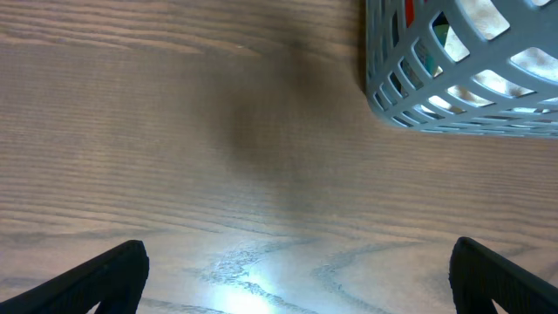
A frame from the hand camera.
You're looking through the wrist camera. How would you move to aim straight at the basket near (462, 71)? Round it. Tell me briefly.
Move 9 cm right and 5 cm up.
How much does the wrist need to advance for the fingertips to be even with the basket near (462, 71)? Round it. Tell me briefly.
7 cm in the pointing direction.
